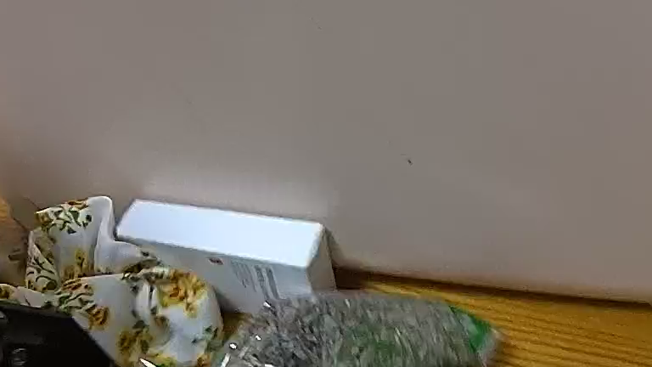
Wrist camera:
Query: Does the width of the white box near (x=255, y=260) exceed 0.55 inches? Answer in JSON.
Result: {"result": true}
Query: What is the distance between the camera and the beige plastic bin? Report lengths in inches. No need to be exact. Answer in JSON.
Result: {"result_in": 5}
